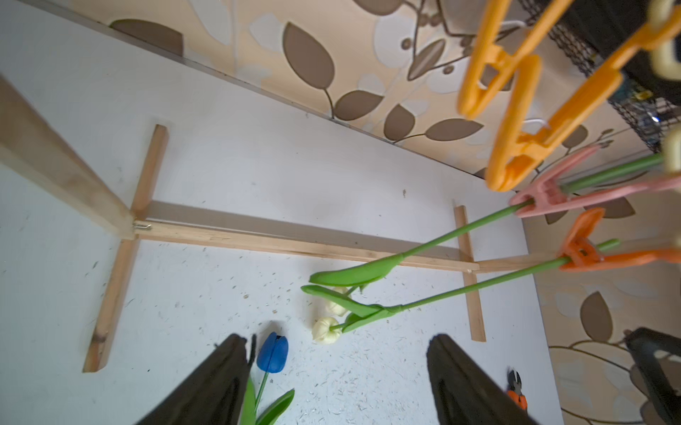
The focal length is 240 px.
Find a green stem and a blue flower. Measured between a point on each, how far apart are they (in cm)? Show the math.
Green stem: at (263, 383), depth ≈ 30.4 cm
Blue flower: at (273, 353), depth ≈ 29.9 cm
Offset in the image plane ≈ 4.1 cm
Depth offset = 30.4 − 29.9 = 0.5 cm
Distance = √(offset in the image plane² + depth offset²) = √(4.1² + 0.5²) = 4.1 cm
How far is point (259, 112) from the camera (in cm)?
41.7
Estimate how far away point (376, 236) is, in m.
0.45
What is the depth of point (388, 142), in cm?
56.6
